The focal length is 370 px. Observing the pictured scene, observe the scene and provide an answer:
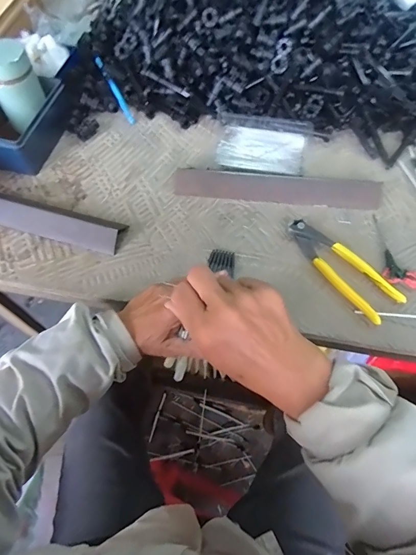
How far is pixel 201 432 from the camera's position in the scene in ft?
3.63

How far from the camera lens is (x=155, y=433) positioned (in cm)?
113.3

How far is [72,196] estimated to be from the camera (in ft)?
1.78

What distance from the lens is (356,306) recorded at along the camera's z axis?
446 millimetres

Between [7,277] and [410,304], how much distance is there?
19.73 inches

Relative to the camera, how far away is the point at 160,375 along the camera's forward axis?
1.04 m

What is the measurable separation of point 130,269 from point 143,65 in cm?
36.6

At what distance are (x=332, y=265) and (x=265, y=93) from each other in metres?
0.31

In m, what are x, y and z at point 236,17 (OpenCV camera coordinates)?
(0.045, -0.410, 0.586)

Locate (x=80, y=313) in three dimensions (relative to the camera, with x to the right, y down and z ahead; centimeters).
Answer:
(-13.9, 3.9, 40.6)

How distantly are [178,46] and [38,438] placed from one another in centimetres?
60.1

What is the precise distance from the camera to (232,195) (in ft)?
1.75

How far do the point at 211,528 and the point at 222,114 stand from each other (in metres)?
0.58

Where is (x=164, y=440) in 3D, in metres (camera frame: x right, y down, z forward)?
(-0.131, 0.493, 1.125)

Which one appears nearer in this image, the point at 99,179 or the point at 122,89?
the point at 99,179

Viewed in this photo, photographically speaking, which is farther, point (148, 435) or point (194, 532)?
point (148, 435)

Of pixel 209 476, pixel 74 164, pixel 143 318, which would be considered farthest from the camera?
pixel 209 476

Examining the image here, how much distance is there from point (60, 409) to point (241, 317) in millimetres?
222

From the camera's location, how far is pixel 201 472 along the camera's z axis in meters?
1.11

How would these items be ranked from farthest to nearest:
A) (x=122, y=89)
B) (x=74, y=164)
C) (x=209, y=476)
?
(x=209, y=476) → (x=122, y=89) → (x=74, y=164)

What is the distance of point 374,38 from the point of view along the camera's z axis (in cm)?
60.4

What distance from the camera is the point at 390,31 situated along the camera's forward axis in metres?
0.60

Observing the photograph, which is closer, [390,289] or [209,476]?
[390,289]
